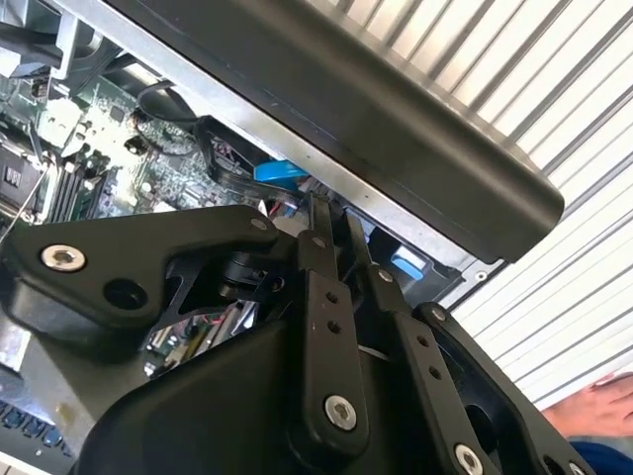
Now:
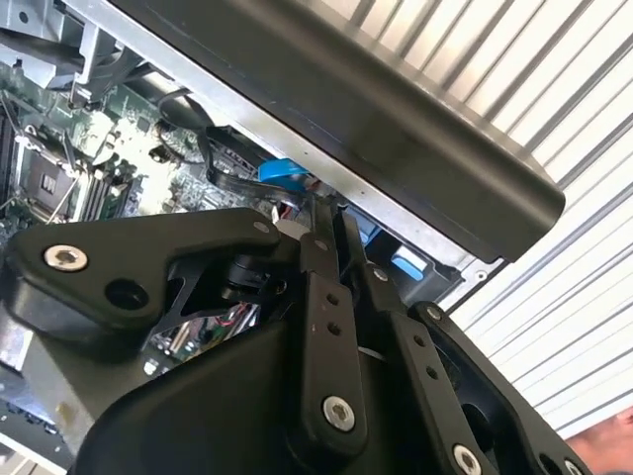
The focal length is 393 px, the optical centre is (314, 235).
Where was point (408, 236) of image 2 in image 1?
[411, 238]
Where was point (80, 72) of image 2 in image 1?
[57, 67]
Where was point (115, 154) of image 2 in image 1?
[86, 145]
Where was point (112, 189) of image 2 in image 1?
[85, 183]
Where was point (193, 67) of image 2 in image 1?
[187, 66]
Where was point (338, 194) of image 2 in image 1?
[341, 197]
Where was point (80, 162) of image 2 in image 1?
[48, 154]
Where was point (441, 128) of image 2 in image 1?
[447, 132]
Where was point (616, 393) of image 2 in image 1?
[585, 367]
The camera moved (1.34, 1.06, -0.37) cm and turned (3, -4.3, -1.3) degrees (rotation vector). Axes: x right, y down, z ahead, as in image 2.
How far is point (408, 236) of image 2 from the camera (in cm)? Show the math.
In image 1: (411, 238)
Lens distortion: small
With the camera's turn undone = (411, 238) rotated by (-3, 4.3, 1.3) degrees = (443, 261)
Disparity in x = 443 - 408 = 35 px
Pixels from centre = 443 - 314 = 129 px
Depth = (focal length * move right - pixels from centre * move ahead) / disparity = (393 * 1.34 - 129 * (-0.37)) / 35 = (526.62 - (-47.73)) / 35 = 574.35 / 35 = 16.4 cm
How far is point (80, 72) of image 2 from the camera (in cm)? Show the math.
In image 1: (57, 67)
Lens distortion: small
With the camera's turn undone = (57, 67) rotated by (-3, 4.3, 1.3) degrees = (105, 92)
Disparity in x = 105 - 80 = 25 px
Pixels from centre = 105 - 314 = -209 px
Depth = (focal length * move right - pixels from centre * move ahead) / disparity = (393 * 1.34 - (-209) * (-0.37)) / 25 = (526.62 - 77.33) / 25 = 449.29 / 25 = 18.0 cm
